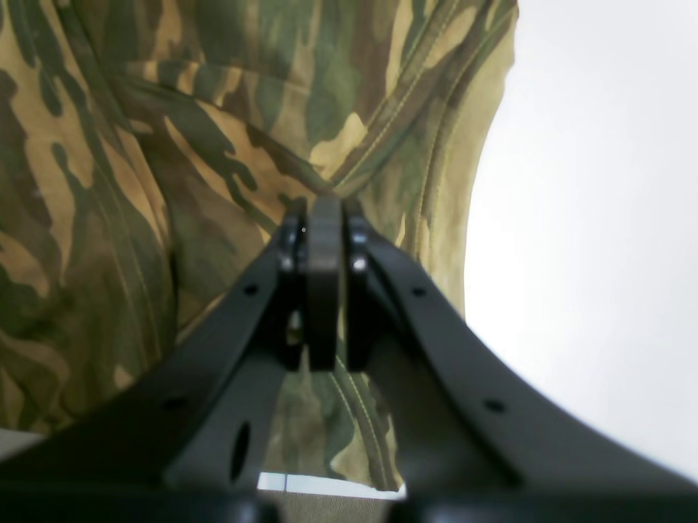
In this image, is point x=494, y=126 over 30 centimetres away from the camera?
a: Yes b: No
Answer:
b: No
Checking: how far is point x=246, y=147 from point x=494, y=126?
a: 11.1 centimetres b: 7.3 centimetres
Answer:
a: 11.1 centimetres
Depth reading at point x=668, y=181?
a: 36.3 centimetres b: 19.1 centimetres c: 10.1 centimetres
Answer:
b: 19.1 centimetres
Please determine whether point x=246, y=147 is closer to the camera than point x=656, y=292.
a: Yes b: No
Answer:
a: Yes
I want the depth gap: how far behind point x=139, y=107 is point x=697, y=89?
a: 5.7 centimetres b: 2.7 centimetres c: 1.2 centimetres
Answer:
b: 2.7 centimetres
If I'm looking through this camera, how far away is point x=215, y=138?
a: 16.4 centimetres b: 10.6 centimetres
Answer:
a: 16.4 centimetres
